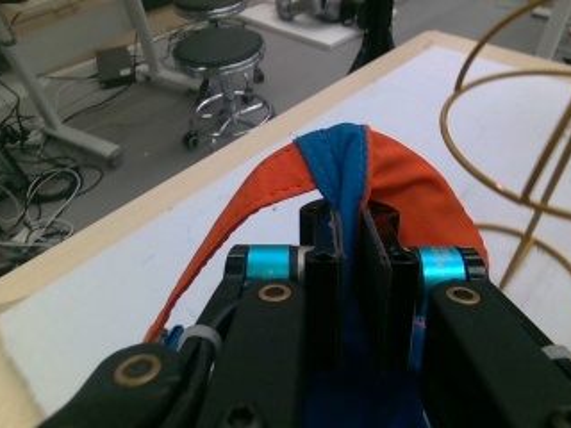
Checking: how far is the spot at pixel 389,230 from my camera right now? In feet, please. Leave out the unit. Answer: 0.3
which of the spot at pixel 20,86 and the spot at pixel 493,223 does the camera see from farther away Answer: spot at pixel 20,86
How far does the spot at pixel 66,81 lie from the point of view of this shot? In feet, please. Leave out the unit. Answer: 7.0
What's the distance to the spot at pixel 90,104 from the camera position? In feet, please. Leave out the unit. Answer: 6.3
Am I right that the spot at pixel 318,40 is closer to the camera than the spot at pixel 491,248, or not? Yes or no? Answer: No
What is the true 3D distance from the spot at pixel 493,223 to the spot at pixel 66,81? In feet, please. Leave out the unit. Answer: 7.6
